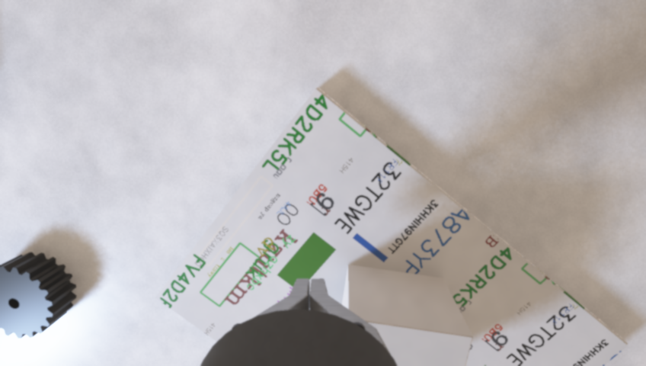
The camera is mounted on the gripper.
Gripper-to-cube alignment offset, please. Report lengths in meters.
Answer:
0.05 meters to the right, then 0.01 meters down
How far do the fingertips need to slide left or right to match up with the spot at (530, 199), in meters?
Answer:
0.12 meters to the right
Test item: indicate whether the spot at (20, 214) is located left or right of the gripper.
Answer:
Left
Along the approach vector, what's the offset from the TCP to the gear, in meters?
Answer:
0.04 meters
